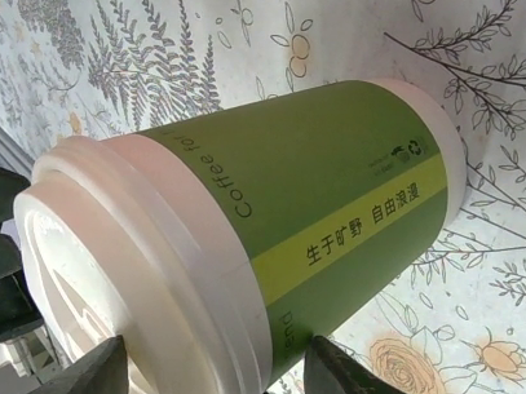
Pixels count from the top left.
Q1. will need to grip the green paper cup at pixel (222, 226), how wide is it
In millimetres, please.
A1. Probably around 69 mm.

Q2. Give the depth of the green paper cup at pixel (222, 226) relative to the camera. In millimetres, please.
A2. Somewhere near 121 mm.

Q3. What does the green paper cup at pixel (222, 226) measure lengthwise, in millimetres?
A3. Around 123 mm long.

